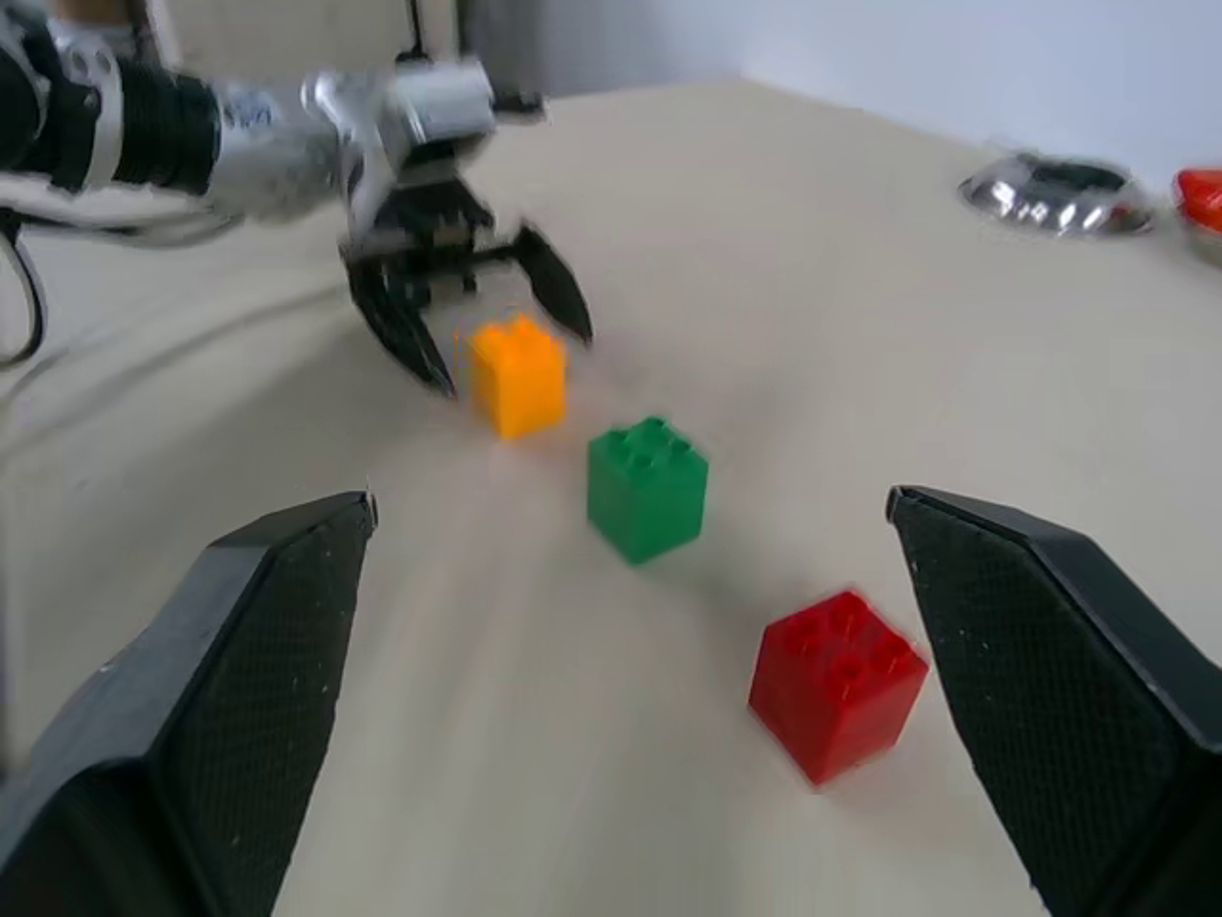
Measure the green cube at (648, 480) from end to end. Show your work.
Real span ~ 5.0 cm
Edges: (648, 419), (648, 558)
Span in pixels = 558 - 419 = 139 px
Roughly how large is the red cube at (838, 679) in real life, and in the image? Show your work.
Real span ~ 4.5 cm
Edges: (774, 732), (895, 633)
Span in pixels = sqrt((895 - 774)**2 + (732 - 633)**2) = 156 px
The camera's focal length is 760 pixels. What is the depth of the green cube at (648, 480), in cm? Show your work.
Distance = focal length * real span / span in pixels = 760 * 5.0 / 139 = 27.3 cm
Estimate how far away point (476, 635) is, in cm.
24.4
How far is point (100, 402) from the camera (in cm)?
34.1
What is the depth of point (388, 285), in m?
0.345
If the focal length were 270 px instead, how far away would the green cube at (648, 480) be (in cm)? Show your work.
Distance = focal length * real span / span in pixels = 270 * 5.0 / 139 = 9.7 cm
